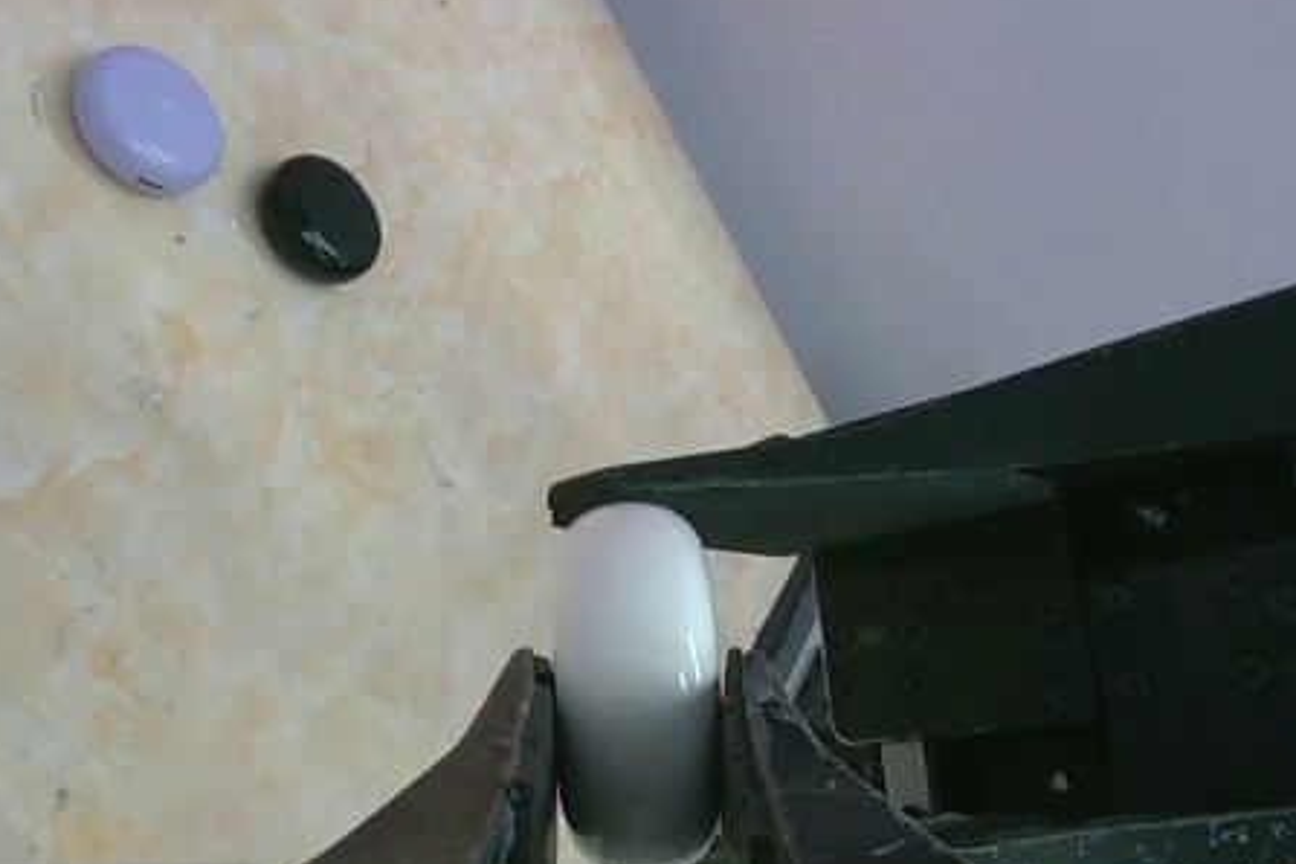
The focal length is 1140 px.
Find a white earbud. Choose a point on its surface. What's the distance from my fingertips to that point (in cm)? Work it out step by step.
Where the fingertips would meet: pixel (648, 681), depth ≈ 14.9 cm
White earbud: pixel (636, 613), depth ≈ 13.1 cm
Forward = object depth - fingertip depth = 13.1 - 14.9 = -1.8 cm
Right of the fingertips ≈ -0.1 cm
Down from the fingertips ≈ -1.0 cm
Straight-line distance = √(forward² + right² + down²) = √((-1.8)² + (-0.1)² + (-1.0)²) = 2.1 cm
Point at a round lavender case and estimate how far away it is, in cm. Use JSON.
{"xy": [146, 114], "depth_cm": 36.3}
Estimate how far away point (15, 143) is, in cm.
34.5
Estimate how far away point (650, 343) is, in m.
0.62
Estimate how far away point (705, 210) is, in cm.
72.0
